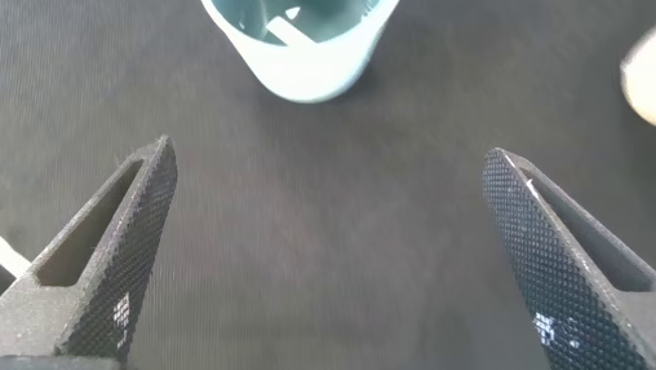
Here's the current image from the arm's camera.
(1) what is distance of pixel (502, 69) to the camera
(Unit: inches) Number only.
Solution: 9.4
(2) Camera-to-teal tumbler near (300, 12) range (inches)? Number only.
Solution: 9.2
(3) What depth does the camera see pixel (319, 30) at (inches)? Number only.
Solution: 9.3
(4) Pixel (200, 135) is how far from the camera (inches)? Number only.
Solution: 9.3
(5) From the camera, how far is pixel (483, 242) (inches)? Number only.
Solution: 9.5
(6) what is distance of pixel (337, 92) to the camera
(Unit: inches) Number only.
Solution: 9.0
